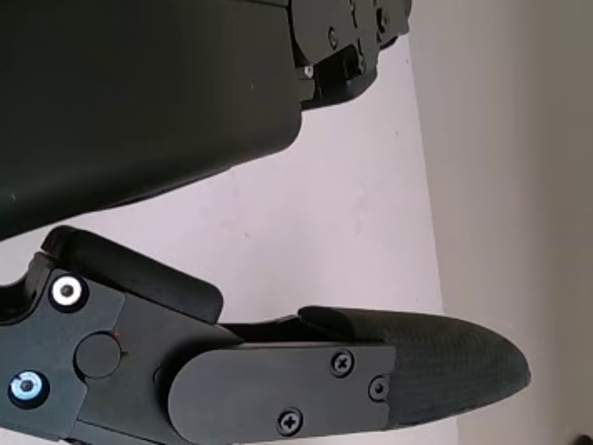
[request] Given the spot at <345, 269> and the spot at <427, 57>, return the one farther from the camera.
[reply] The spot at <427, 57>.
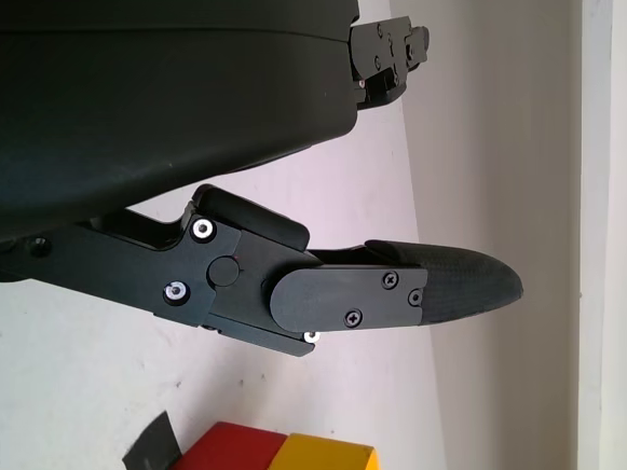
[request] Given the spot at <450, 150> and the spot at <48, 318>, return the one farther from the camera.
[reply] The spot at <450, 150>.
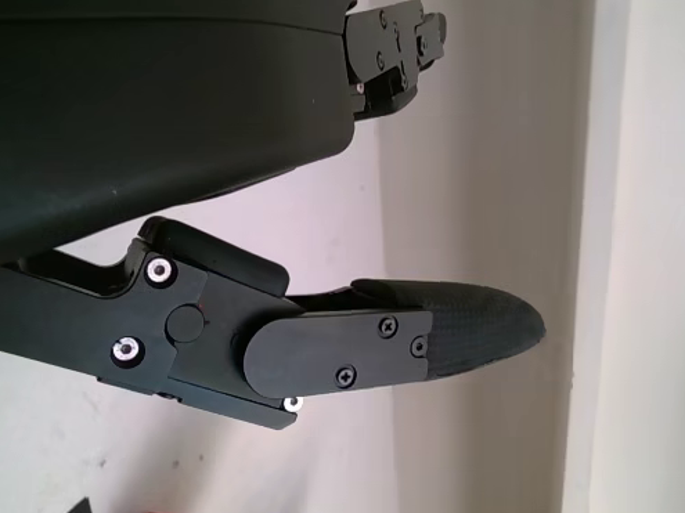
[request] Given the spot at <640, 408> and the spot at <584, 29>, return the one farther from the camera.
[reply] The spot at <640, 408>.
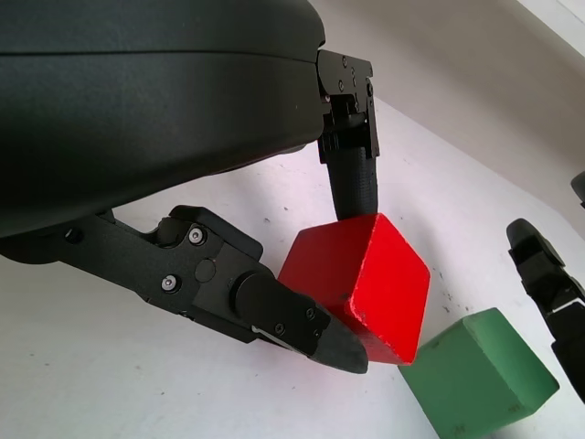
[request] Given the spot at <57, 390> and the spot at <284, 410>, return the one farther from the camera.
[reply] The spot at <284, 410>.
